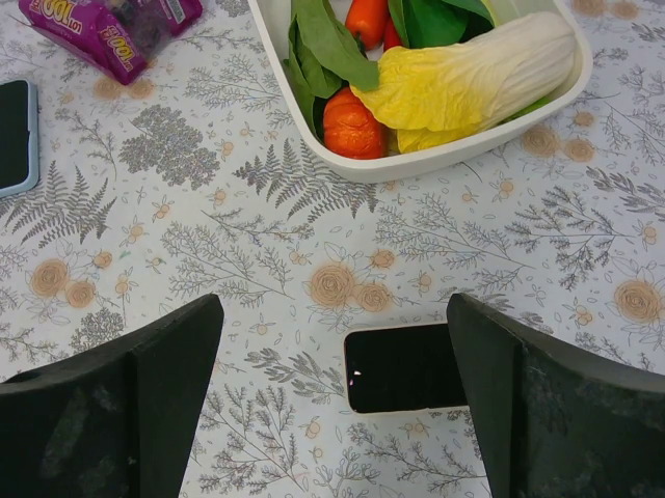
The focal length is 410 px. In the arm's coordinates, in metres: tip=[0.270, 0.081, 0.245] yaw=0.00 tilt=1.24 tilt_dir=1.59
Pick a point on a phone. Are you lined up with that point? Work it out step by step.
Phone: pixel (400, 367)
Where the gripper would land if lowered vertically: (352, 367)
Offset right in the picture ≈ 0.042 m
Offset up in the picture ≈ -0.001 m
Picture right, in the arm's axes = (cos(yaw), sin(yaw)) = (cos(0.00), sin(0.00)) = (1.000, 0.000)
Picture up, in the arm's axes = (-sin(yaw), cos(yaw)) = (0.000, 1.000)
Move = offset right · picture right + offset up · picture up = 0.042 · (1.000, 0.000) + (-0.001) · (0.000, 1.000) = (0.042, -0.001) m
New position = tip + move = (0.270, 0.081) + (0.042, -0.001) = (0.312, 0.080) m
Length of the move = √(0.042² + (-0.001)²) = 0.042 m
Lined up (within 0.02 m)? 0.042 ≥ 0.02, so no
